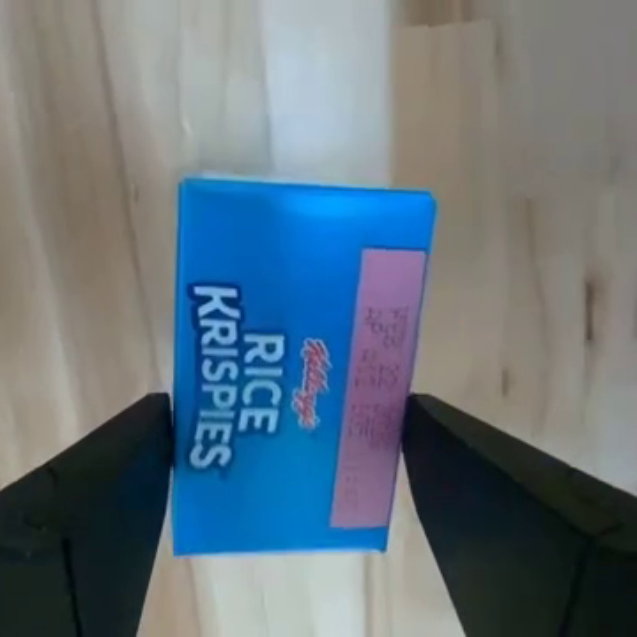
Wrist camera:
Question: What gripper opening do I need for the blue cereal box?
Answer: Close to 4.3 cm.

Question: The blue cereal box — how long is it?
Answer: I'd guess 6.9 cm.

